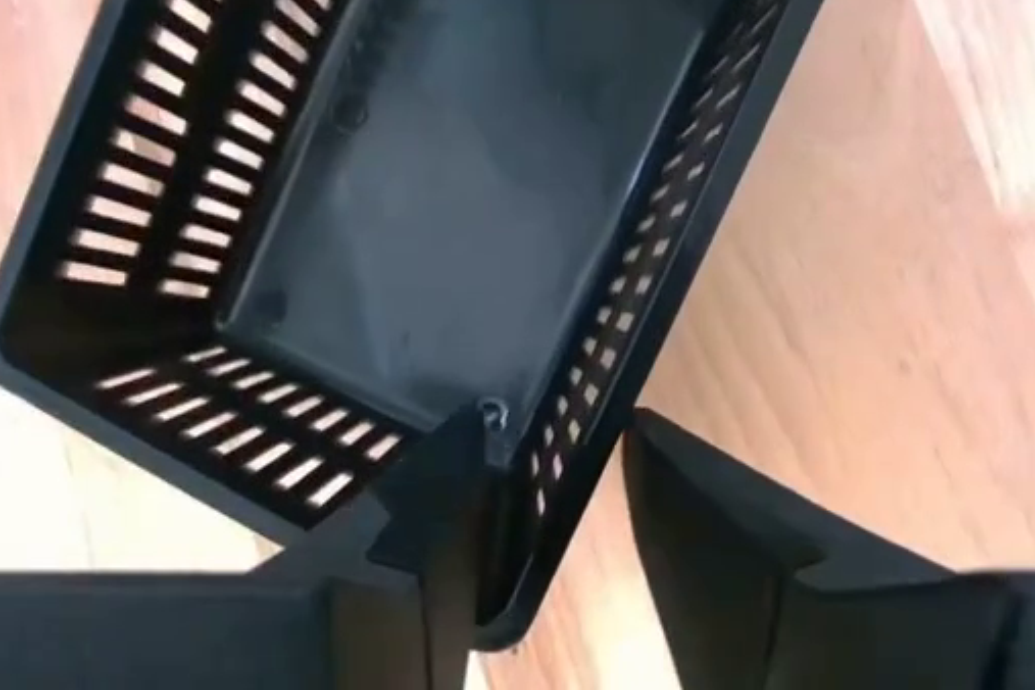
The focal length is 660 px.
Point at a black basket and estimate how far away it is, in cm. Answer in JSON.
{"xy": [390, 168], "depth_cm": 16.9}
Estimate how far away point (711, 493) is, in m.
0.07
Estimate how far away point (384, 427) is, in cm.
16.2
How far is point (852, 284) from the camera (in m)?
0.15
